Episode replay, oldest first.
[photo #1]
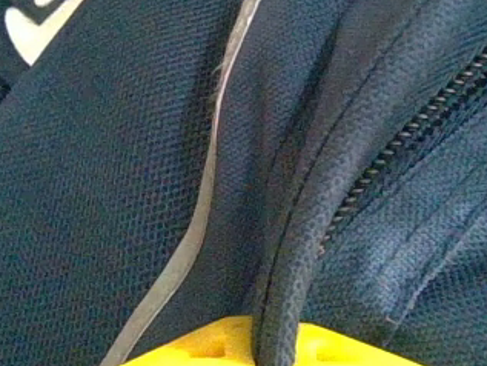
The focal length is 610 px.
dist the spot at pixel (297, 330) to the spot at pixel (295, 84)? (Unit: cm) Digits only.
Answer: 5
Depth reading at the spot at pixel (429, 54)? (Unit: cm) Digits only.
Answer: 9
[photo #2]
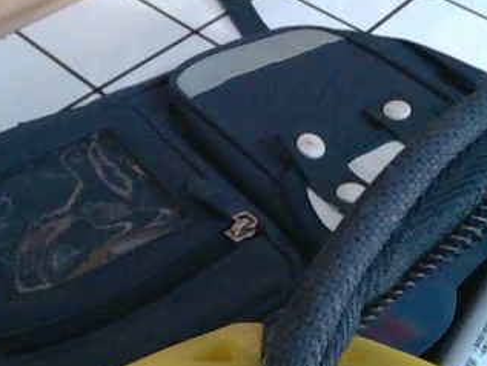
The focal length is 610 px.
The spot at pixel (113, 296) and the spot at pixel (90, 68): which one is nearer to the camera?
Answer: spot at pixel (113, 296)
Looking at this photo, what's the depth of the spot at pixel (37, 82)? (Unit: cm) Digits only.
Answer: 43
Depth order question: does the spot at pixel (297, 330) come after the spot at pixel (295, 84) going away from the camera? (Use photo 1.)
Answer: no
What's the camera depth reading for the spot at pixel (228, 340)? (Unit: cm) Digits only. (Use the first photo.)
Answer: 8
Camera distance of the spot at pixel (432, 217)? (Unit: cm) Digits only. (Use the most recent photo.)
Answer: 8
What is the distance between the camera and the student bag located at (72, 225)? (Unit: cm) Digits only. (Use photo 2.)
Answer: 26
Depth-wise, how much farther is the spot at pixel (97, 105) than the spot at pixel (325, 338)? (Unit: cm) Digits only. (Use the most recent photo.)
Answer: 25
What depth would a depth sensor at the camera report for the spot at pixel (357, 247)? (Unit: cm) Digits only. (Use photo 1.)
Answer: 9
